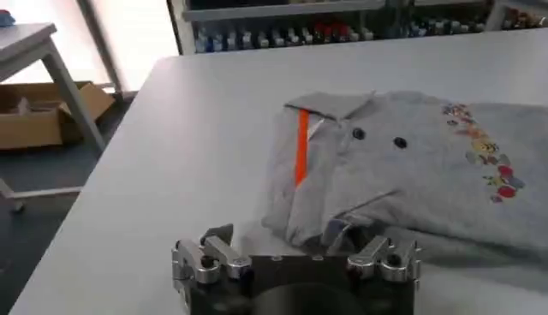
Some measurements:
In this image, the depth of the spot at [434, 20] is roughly 138.3 cm.
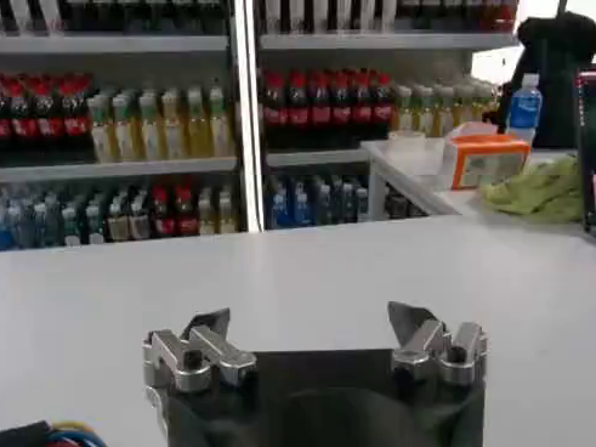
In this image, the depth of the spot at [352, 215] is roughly 143.9 cm.
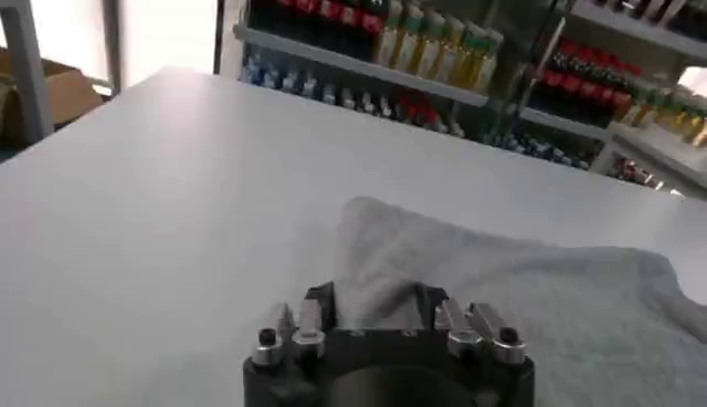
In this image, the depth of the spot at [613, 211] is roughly 50.3 cm.
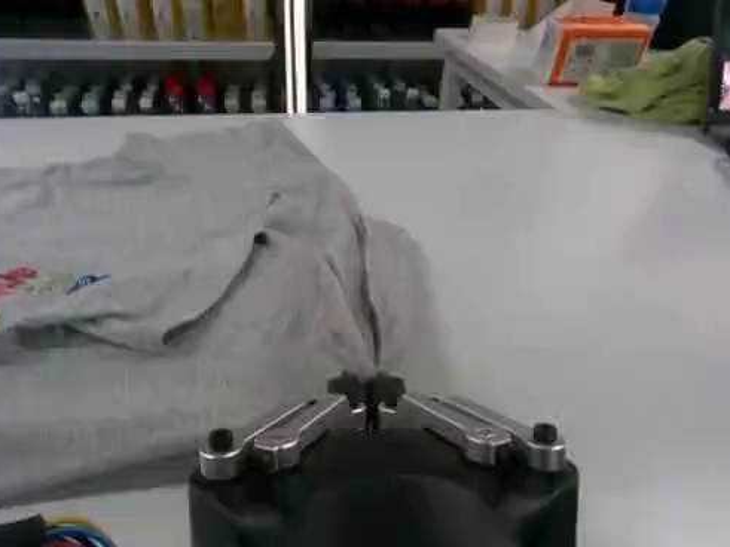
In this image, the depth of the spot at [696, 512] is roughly 22.0 cm.
